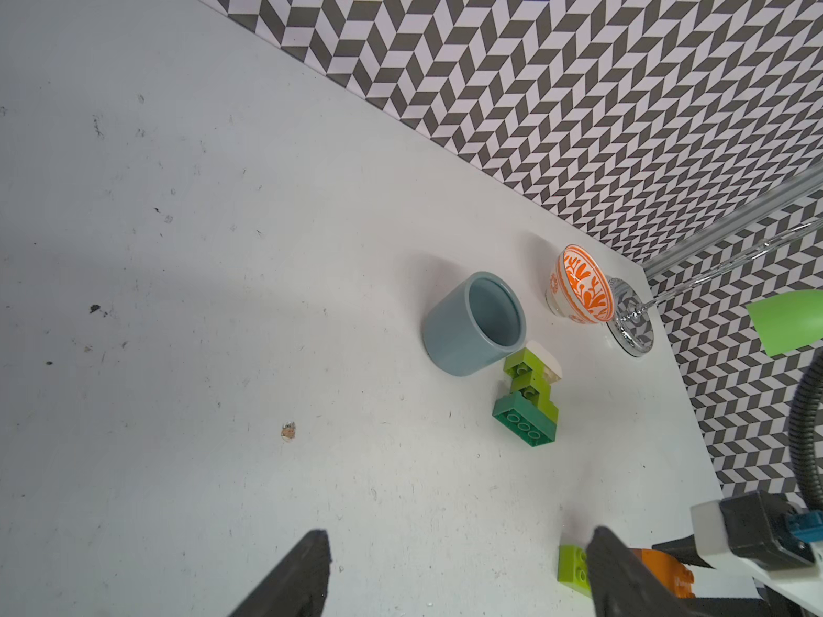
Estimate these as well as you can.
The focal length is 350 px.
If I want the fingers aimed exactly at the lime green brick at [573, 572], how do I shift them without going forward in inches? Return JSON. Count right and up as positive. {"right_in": 5.0, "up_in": -10.1}
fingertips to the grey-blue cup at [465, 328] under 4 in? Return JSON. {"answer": false}
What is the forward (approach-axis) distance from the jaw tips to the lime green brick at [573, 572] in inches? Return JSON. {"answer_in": 5.8}
